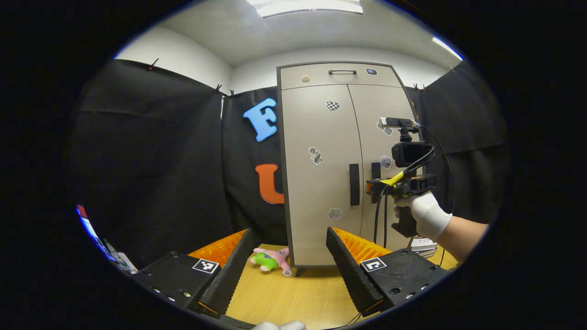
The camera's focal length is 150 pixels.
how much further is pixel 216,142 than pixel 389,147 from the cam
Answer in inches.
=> 21.0 in.
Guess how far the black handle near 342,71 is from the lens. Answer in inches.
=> 18.9 in.
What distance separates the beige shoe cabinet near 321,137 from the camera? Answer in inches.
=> 19.6 in.
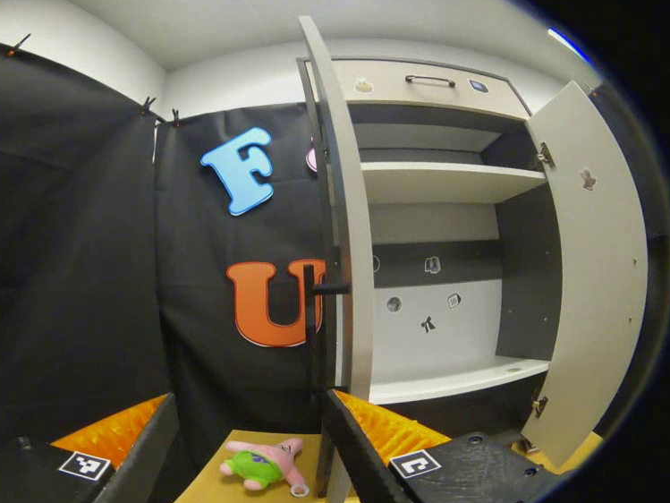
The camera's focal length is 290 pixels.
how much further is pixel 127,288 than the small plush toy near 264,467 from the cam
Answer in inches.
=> 7.6 in.
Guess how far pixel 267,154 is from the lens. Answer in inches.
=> 35.7 in.
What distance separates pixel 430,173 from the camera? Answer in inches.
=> 19.2 in.
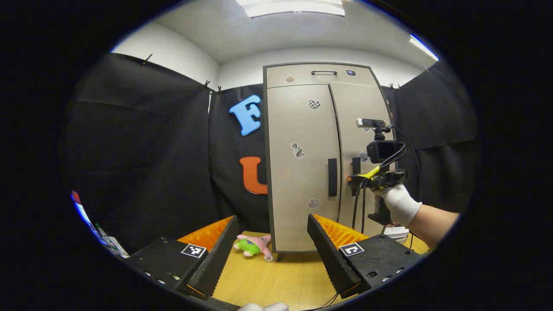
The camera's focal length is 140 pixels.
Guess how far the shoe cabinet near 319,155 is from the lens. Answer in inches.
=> 19.5 in.
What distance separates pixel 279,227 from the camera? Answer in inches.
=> 20.3 in.
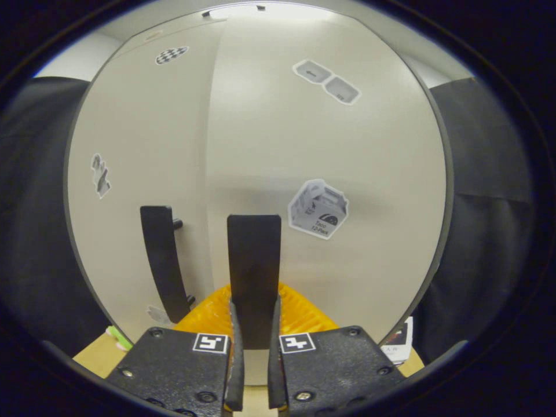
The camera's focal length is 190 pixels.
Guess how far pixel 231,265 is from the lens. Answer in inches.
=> 4.1 in.
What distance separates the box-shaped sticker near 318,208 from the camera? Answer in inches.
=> 5.7 in.
